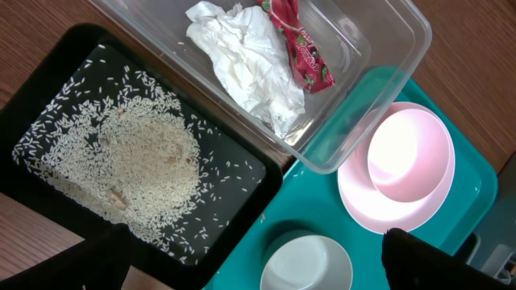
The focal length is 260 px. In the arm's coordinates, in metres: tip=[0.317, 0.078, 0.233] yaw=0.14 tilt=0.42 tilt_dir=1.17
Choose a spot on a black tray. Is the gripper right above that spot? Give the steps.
Black tray: pixel (22, 186)
Where the gripper would land: (215, 154)
Error right in the image: about -0.211 m
Error up in the image: about -0.031 m
Image right, in the arm's axes = (cos(yaw), sin(yaw)) = (cos(0.14), sin(0.14)) = (0.990, 0.140)
Image up, in the arm's axes = (-sin(yaw), cos(yaw)) = (-0.140, 0.990)
Move = error right * image right + error up * image up = -0.211 * (0.990, 0.140) + (-0.031) * (-0.140, 0.990) = (-0.205, -0.060) m
Target = tip + move = (0.317, 0.078) + (-0.205, -0.060) = (0.112, 0.018) m
Length of the move = sqrt((-0.205)^2 + (-0.060)^2) = 0.214 m
Lined up (within 0.02 m)? 0.214 >= 0.02, so no
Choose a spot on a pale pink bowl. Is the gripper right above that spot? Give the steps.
Pale pink bowl: pixel (407, 152)
Where the gripper would land: (215, 154)
Error right in the image: about 0.275 m
Error up in the image: about -0.002 m
Image right, in the arm's axes = (cos(yaw), sin(yaw)) = (cos(0.14), sin(0.14)) = (0.990, 0.140)
Image up, in the arm's axes = (-sin(yaw), cos(yaw)) = (-0.140, 0.990)
Move = error right * image right + error up * image up = 0.275 * (0.990, 0.140) + (-0.002) * (-0.140, 0.990) = (0.273, 0.037) m
Target = tip + move = (0.317, 0.078) + (0.273, 0.037) = (0.590, 0.115) m
Length of the move = sqrt(0.273^2 + 0.037^2) = 0.275 m
Lined up (within 0.02 m)? 0.275 >= 0.02, so no
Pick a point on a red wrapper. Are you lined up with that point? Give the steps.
Red wrapper: pixel (310, 72)
Where the gripper would land: (215, 154)
Error right in the image: about 0.101 m
Error up in the image: about 0.096 m
Image right, in the arm's axes = (cos(yaw), sin(yaw)) = (cos(0.14), sin(0.14)) = (0.990, 0.140)
Image up, in the arm's axes = (-sin(yaw), cos(yaw)) = (-0.140, 0.990)
Move = error right * image right + error up * image up = 0.101 * (0.990, 0.140) + 0.096 * (-0.140, 0.990) = (0.087, 0.109) m
Target = tip + move = (0.317, 0.078) + (0.087, 0.109) = (0.404, 0.187) m
Length of the move = sqrt(0.087^2 + 0.109^2) = 0.139 m
Lined up (within 0.02 m)? 0.139 >= 0.02, so no
